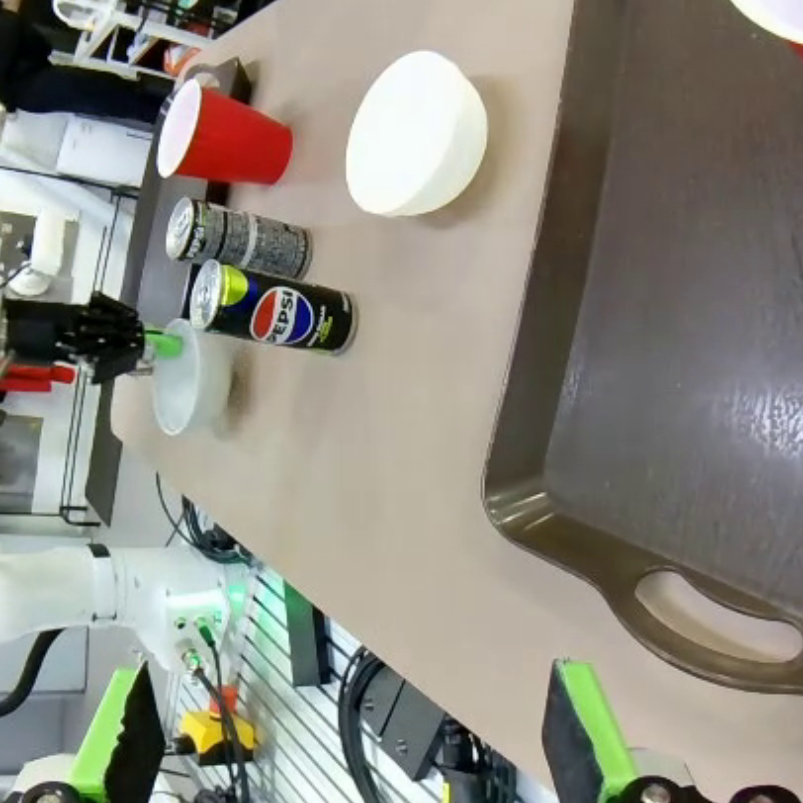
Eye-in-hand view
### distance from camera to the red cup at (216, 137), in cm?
59.1 cm

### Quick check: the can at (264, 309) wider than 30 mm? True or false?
true

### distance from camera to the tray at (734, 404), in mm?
276 mm

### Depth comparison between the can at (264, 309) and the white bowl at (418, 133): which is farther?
the can

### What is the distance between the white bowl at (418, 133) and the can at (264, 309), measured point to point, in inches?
6.4 in

